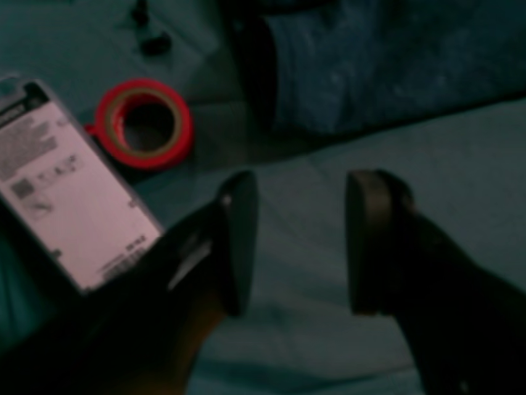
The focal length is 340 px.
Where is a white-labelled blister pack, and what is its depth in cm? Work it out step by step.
Pixel: (57, 184)
Edge pixels: (13, 212), (94, 145)
Apparent size = sqrt((94 - 13)^2 + (212 - 145)^2) = 105 px
Actual size: about 4.8 cm
Distance = focal length * actual size / apparent size = 340 * 4.8 / 105 = 15.5 cm
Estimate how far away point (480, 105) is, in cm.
21.9
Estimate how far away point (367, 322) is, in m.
0.202
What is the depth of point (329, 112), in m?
0.184
